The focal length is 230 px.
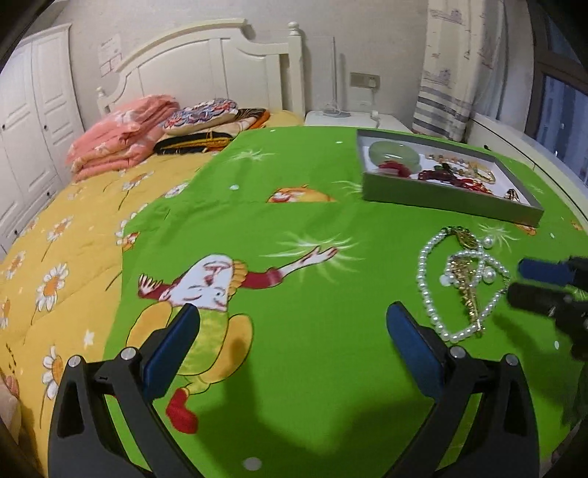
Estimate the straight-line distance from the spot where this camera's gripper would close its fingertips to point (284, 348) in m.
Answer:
0.033

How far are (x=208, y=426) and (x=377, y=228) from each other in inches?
8.25

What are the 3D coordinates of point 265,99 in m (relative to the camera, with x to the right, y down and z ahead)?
(-0.161, -0.822, 1.122)

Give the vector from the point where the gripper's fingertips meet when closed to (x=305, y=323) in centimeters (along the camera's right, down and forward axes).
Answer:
(0.8, 1.9, 1.4)

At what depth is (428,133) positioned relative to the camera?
0.861m

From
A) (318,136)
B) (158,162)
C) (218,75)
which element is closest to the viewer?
(318,136)

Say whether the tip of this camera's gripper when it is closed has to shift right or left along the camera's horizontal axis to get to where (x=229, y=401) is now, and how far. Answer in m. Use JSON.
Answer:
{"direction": "left", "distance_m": 0.038}

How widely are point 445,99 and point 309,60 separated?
0.749 meters

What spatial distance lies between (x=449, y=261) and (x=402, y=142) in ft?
0.812

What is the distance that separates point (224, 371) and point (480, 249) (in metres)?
0.239

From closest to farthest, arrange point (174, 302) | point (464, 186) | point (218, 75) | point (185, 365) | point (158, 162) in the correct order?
point (185, 365) → point (174, 302) → point (464, 186) → point (158, 162) → point (218, 75)

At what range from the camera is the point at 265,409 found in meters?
0.105

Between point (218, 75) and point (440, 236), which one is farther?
point (218, 75)

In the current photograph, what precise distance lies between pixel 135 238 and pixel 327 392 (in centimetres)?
32.3

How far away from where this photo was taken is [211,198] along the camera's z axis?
0.251 metres

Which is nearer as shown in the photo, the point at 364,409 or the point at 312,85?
the point at 364,409

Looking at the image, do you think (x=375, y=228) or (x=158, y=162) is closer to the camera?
(x=375, y=228)

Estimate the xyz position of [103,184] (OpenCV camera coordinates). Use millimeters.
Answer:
(-931, -284, 796)

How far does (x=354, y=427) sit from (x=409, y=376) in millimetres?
46

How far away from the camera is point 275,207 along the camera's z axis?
9.17 inches

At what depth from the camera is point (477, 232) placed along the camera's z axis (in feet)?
0.622

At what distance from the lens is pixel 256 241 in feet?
0.659

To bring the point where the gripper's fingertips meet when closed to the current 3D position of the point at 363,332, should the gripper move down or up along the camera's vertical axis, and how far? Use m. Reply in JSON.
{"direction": "down", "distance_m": 0.025}

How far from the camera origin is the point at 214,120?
0.834 metres

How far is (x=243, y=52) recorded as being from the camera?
912 millimetres

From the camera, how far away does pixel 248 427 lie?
9.6 centimetres

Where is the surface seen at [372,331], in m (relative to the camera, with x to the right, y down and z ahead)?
(0.052, 0.059, 0.136)
